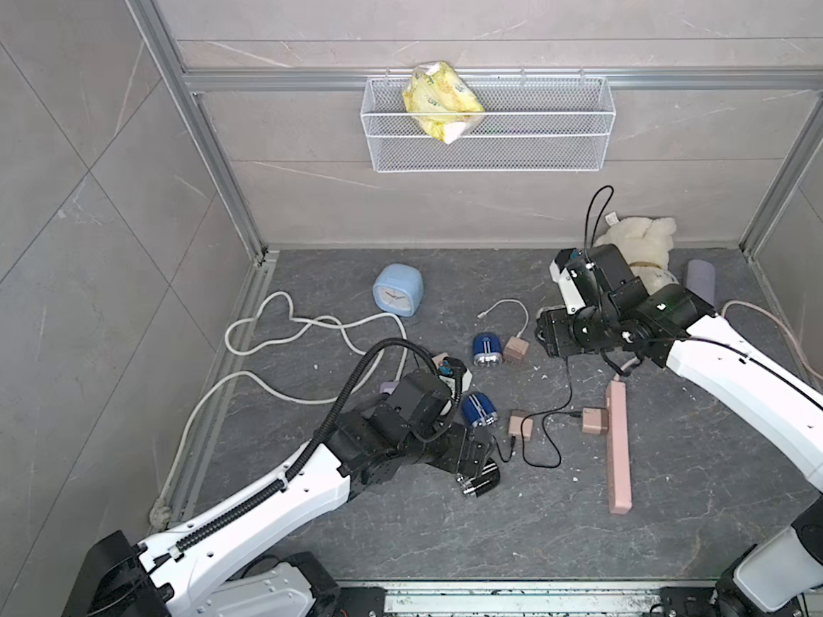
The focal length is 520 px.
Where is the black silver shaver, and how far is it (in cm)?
(490, 475), 85.8 cm
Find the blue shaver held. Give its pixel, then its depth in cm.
(488, 349), 101.3 cm
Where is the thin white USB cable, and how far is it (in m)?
(483, 314), 1.092 m
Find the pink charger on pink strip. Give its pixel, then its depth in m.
(595, 421), 0.927 m
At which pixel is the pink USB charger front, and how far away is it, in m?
(515, 348), 1.025 m
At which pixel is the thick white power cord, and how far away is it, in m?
(275, 392), 0.969 m
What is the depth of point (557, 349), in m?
0.703
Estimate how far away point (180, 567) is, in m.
0.424
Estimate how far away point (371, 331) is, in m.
1.082
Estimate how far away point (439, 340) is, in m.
1.070
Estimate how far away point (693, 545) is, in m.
0.818
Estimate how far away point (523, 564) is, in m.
0.801
